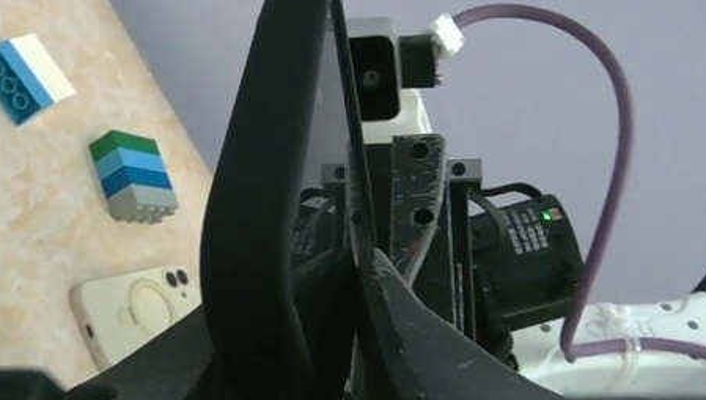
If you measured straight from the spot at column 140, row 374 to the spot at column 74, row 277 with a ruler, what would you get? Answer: 49.1 centimeters
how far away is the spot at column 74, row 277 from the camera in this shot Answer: 52.9 centimeters
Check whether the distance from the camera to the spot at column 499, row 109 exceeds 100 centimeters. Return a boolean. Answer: False
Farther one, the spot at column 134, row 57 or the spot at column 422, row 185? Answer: The spot at column 134, row 57
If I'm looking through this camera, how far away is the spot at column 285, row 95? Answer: 10.5 centimeters
